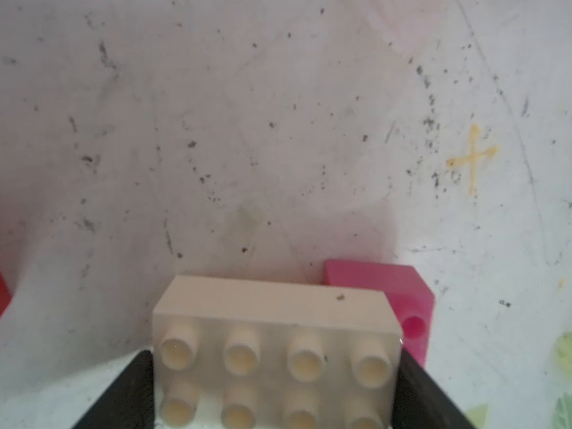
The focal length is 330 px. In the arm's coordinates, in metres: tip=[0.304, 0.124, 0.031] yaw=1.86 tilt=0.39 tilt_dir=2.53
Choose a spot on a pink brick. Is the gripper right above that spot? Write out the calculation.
Pink brick: at (399, 295)
Spot straight below the gripper: (274, 363)
Gap right in the image ≈ 0.044 m
Gap up in the image ≈ 0.011 m
Image right, in the arm's axes = (cos(yaw), sin(yaw)) = (cos(1.86), sin(1.86)) = (-0.285, 0.958)
Image up, in the arm's axes = (-sin(yaw), cos(yaw)) = (-0.958, -0.285)
Move = gap right * image right + gap up * image up = 0.044 * (-0.285, 0.958) + 0.011 * (-0.958, -0.285) = (-0.023, 0.039) m
Goal = tip + move = (0.304, 0.124) + (-0.023, 0.039) = (0.281, 0.163) m
Length of the move = sqrt((-0.023)^2 + 0.039^2) = 0.045 m
Lined up (within 0.02 m)? 0.045 >= 0.02, so no
